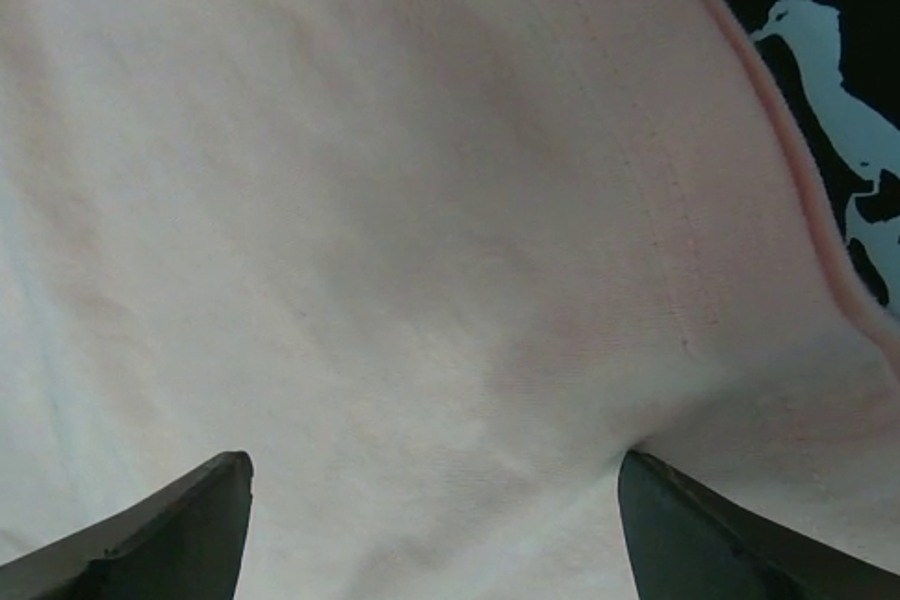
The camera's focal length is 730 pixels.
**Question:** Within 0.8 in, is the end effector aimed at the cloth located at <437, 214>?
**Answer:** No

